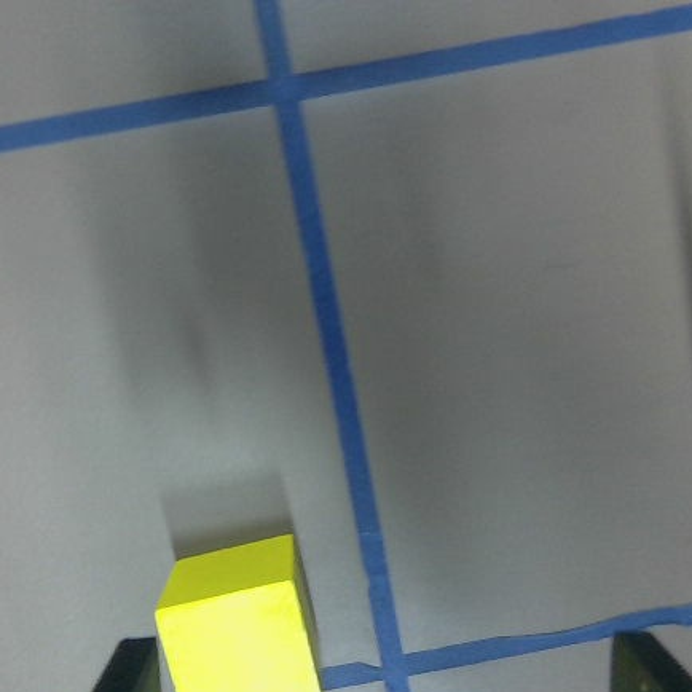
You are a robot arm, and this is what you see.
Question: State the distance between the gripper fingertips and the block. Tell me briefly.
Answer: The distance separating the block from the fingertips is 11.4 centimetres.

